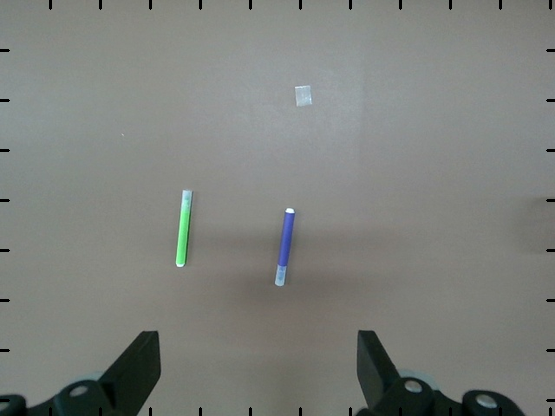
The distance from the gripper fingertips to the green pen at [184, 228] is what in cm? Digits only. 43.0
